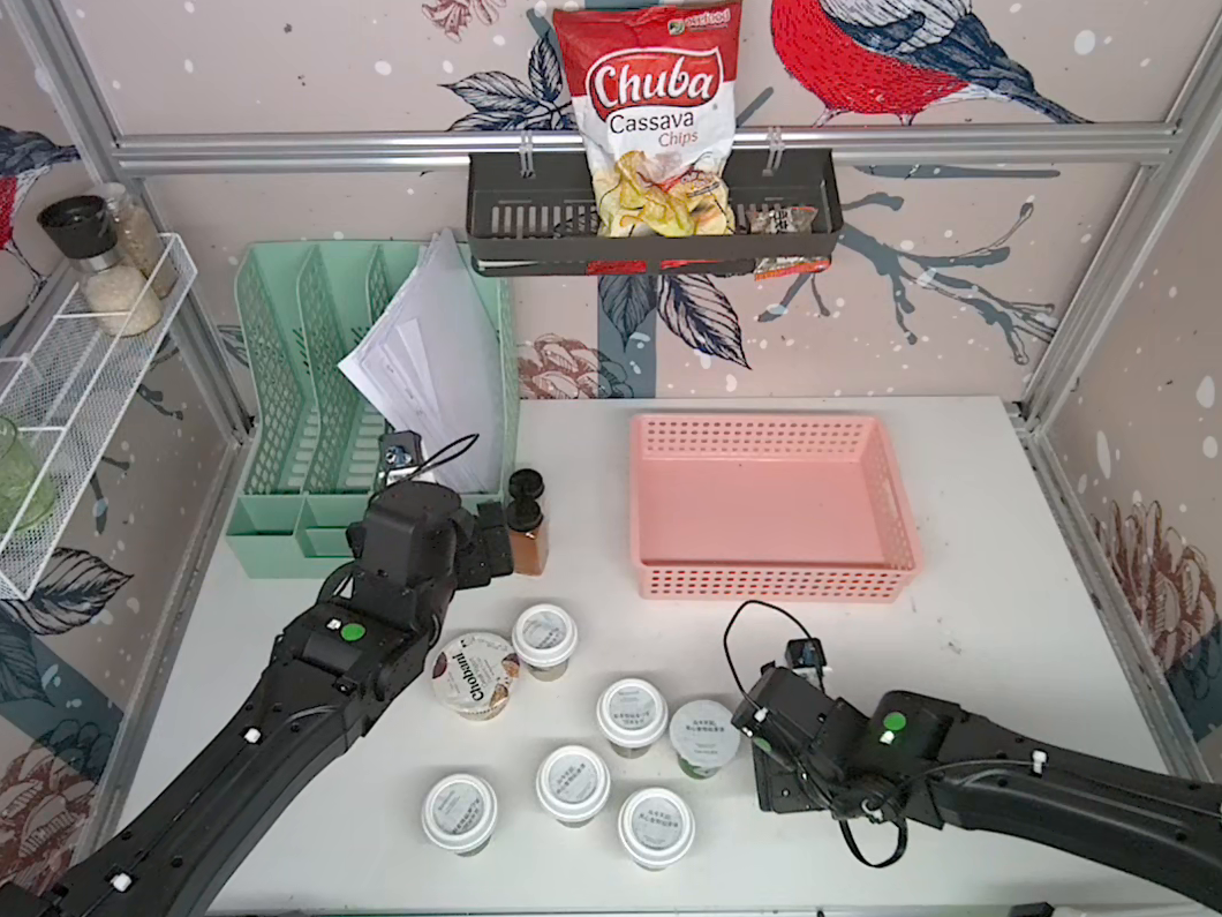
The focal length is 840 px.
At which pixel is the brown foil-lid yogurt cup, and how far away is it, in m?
(475, 675), 0.913 m
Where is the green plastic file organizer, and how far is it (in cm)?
(306, 422), 123.2 cm
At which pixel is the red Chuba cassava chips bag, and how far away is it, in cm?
(655, 174), 86.9 cm
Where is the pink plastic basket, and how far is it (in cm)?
(733, 506), 113.5 cm
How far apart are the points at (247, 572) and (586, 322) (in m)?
0.557
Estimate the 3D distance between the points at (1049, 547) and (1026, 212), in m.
0.430
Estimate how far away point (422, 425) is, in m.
0.988
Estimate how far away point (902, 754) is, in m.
0.573
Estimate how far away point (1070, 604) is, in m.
1.031
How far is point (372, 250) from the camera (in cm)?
105.3
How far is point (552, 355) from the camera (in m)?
1.219
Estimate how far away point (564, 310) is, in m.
1.164
